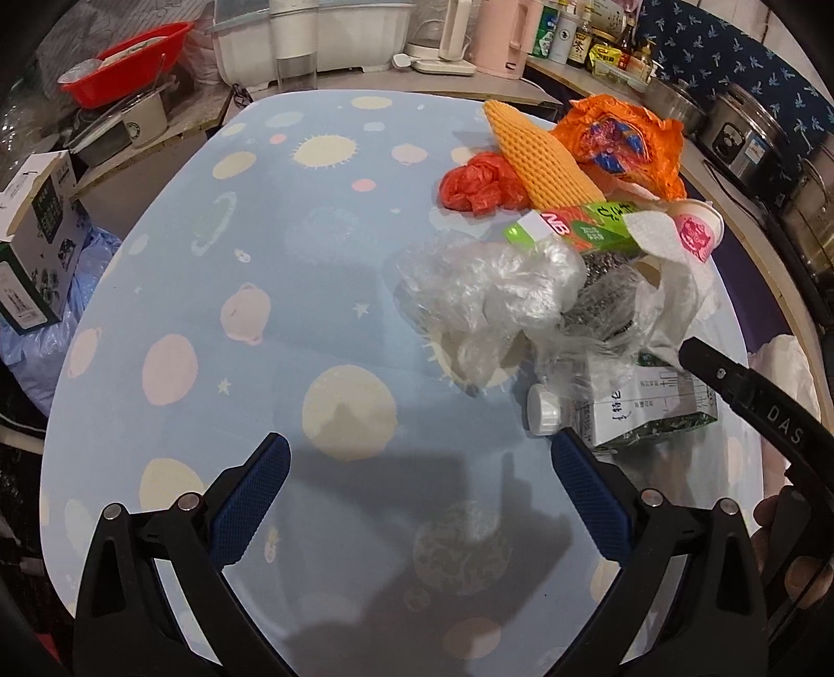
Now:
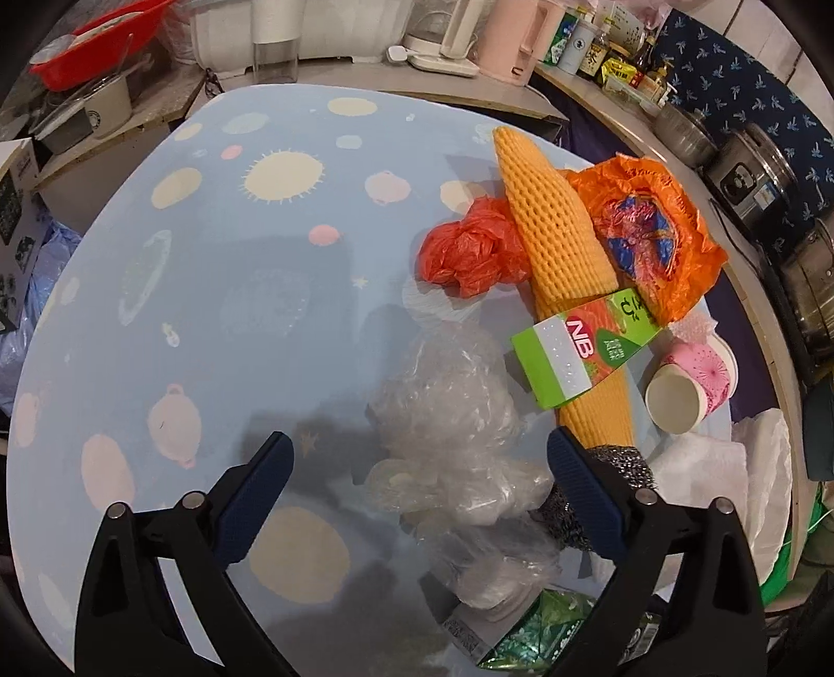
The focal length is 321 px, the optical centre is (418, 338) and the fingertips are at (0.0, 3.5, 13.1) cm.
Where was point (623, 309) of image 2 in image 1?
[600, 212]
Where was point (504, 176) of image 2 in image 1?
[496, 135]
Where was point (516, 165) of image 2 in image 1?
[503, 125]
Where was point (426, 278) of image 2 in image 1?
[446, 202]
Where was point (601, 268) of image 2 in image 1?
[587, 187]
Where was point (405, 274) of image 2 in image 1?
[430, 205]
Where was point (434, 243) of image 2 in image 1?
[449, 178]
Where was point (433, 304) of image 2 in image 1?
[454, 222]
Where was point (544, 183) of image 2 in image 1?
[526, 133]
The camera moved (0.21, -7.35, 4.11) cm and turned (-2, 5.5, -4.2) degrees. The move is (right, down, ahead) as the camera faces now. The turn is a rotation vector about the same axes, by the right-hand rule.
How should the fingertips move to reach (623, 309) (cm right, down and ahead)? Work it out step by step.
In image 1: (600, 212)
Lens distortion: too large to triangulate
Depth ≈ 16.9 cm
Right of the camera ≈ 12.7 cm
Down from the camera ≈ -1.8 cm
From the fingertips = (right, down, depth) - fingertips = (12.7, -1.8, 16.9) - (0.0, 3.5, 13.1) = (12.7, -5.3, 3.8) cm
Between the fingers? no
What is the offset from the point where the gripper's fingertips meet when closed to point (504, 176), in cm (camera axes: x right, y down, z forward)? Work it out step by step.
In image 1: (496, 135)
Lens distortion: too large to triangulate
Depth ≈ 18.9 cm
Right of the camera ≈ 5.7 cm
Down from the camera ≈ -10.8 cm
From the fingertips = (right, down, depth) - fingertips = (5.7, -10.8, 18.9) - (0.0, 3.5, 13.1) = (5.7, -14.3, 5.8) cm
Between the fingers? no
